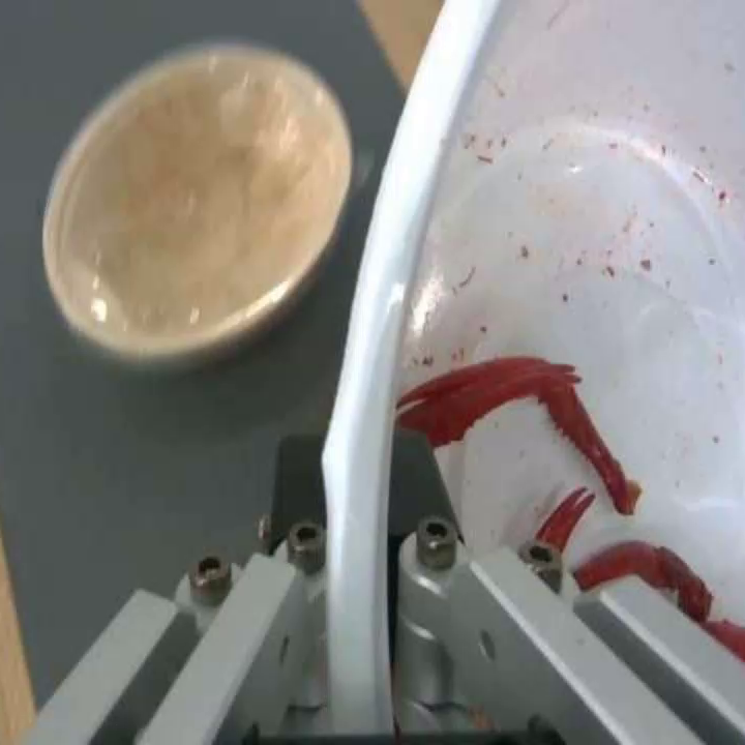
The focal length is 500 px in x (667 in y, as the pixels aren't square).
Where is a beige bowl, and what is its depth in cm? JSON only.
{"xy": [192, 197], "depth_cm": 36.1}
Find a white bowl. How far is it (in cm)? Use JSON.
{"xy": [634, 206], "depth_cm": 16.4}
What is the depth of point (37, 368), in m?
0.31
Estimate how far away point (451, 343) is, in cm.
16.0
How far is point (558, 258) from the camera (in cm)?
16.4
